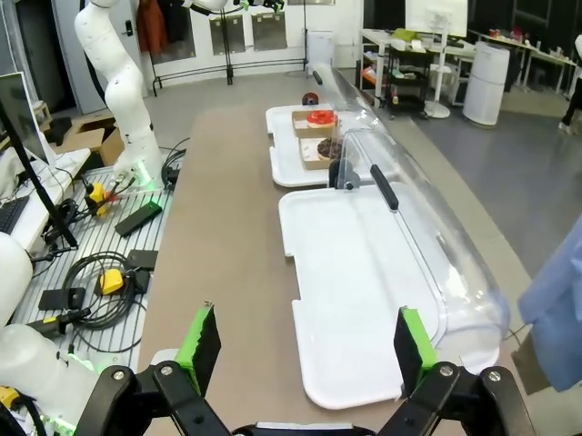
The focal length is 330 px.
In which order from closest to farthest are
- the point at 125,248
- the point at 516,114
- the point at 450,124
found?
the point at 125,248
the point at 450,124
the point at 516,114

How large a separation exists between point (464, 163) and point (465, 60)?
4.541 ft

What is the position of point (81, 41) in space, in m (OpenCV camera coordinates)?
(-0.611, -0.535, 0.707)

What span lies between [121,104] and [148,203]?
32.2cm

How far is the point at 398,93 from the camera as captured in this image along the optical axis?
3.001m

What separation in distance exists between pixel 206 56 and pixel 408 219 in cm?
420.3

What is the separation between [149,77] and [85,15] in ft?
11.747

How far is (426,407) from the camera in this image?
0.254 ft

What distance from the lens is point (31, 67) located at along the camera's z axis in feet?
9.321

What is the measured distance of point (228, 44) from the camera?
12.158ft

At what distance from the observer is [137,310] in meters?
0.712

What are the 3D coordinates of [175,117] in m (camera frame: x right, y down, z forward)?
(-1.206, -1.123, 3.155)

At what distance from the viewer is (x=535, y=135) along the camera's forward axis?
2880 mm

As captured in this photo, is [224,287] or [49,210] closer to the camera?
[224,287]

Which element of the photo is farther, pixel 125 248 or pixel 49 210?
pixel 125 248

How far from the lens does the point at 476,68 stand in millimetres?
2647

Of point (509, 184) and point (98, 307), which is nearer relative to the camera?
point (98, 307)

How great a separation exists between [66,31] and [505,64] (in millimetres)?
4833

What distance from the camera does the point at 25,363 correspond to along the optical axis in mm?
339

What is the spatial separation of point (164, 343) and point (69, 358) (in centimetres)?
21.6

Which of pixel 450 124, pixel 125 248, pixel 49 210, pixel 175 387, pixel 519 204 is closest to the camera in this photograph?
pixel 175 387

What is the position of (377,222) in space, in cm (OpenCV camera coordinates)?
(17.6, -0.8, 66.7)

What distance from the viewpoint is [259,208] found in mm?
730
